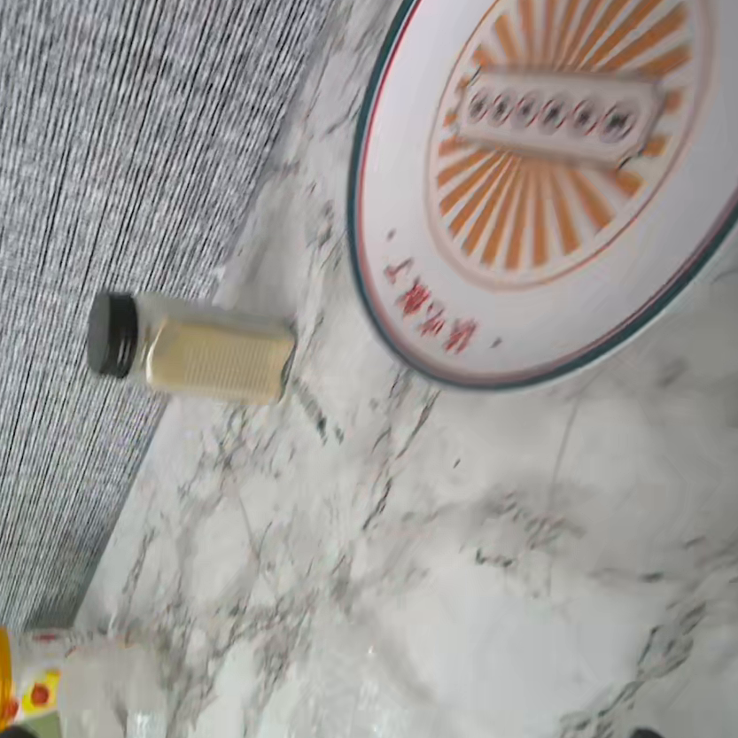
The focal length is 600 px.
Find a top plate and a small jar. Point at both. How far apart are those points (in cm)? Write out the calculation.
Top plate: pixel (586, 80), depth ≈ 20.5 cm
Small jar: pixel (179, 345), depth ≈ 30.7 cm
Gap across the image ≈ 18.1 cm
Depth gap = 30.7 - 20.5 = 10.2 cm
Distance = √(gap across the image² + depth gap²) = √(18.1² + 10.2²) = 20.8 cm
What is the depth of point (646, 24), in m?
0.189
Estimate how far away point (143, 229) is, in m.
0.440
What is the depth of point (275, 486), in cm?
36.1
